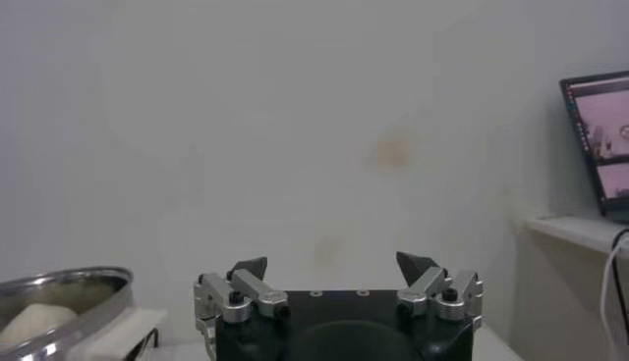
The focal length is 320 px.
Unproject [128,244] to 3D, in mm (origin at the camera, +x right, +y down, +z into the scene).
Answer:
(-363, 112, 619)

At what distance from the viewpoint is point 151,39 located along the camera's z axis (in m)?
0.592

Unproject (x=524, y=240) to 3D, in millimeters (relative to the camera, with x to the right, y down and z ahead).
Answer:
(413, 108, 639)

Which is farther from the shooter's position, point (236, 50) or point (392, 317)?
point (236, 50)

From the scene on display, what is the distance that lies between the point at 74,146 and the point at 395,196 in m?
0.616

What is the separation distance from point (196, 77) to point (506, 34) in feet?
1.958

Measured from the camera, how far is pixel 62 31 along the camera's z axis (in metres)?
0.583

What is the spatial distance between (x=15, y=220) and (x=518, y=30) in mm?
1028

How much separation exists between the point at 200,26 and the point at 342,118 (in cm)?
31.2

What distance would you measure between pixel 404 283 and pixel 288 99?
422 millimetres

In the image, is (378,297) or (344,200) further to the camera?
(344,200)

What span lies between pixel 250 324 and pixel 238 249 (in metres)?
0.502

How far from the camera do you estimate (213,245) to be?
62.4 centimetres

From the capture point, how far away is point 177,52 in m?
0.596

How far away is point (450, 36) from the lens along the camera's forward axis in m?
0.612

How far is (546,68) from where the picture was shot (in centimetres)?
62.3

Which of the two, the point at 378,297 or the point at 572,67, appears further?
the point at 572,67

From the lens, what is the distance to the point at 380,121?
2.027 feet

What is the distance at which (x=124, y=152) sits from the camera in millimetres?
606

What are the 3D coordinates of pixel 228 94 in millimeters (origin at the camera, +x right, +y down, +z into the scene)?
(-166, -172, 605)

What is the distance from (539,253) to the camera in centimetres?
64.1
